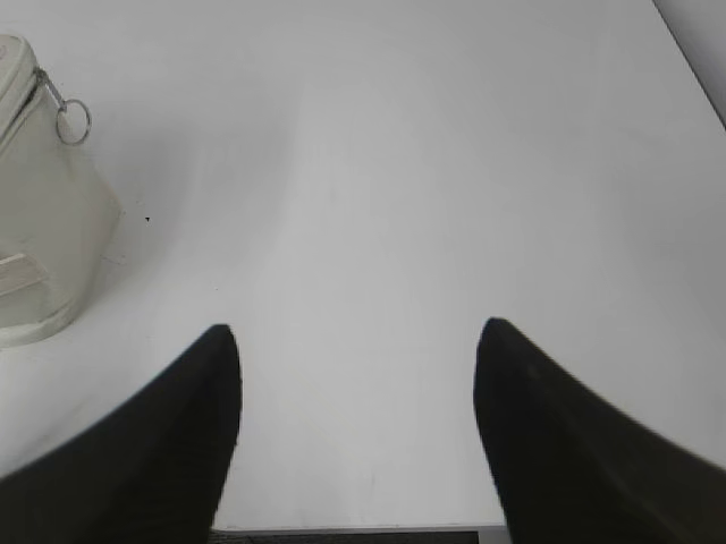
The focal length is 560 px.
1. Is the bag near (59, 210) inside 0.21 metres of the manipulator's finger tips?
no
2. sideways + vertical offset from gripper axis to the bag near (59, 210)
left by 0.185 metres, then down by 0.050 metres
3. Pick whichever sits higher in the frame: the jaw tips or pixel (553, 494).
the jaw tips
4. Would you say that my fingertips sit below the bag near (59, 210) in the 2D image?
yes
